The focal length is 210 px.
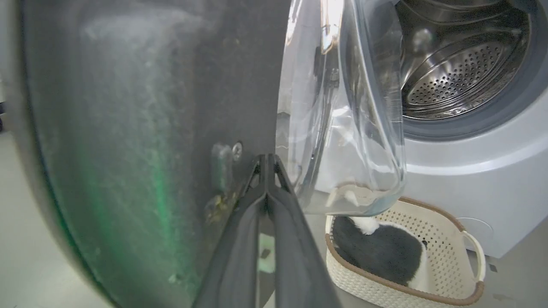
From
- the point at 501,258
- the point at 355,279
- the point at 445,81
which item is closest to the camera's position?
the point at 355,279

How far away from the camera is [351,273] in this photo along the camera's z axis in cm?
41.0

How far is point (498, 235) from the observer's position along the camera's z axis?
0.475 metres

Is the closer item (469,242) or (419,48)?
(469,242)

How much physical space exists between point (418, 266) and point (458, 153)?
0.258 metres

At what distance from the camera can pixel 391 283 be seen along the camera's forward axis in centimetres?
36.8

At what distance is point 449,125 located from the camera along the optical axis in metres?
0.435

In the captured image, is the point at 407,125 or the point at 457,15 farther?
the point at 457,15

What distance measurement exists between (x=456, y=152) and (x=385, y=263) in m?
0.290

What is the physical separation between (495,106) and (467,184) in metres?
0.173

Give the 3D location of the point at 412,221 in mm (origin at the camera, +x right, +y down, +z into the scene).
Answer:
(366, 191, 536)

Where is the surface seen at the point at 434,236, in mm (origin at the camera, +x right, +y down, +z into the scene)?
(406, 221, 508)

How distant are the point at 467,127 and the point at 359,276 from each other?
37.4 centimetres

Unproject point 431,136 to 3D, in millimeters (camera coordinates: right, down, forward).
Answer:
(352, -28, 454)

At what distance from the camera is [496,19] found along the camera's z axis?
48.0 cm

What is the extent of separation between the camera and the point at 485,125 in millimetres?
397

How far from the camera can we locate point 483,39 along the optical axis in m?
0.528

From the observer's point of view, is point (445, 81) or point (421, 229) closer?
point (421, 229)

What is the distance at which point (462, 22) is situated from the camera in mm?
560

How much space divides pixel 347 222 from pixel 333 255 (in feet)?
0.408

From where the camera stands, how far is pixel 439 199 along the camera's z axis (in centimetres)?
49.4

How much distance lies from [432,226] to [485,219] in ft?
0.376

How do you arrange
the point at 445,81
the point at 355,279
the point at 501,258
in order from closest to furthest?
the point at 355,279 < the point at 501,258 < the point at 445,81
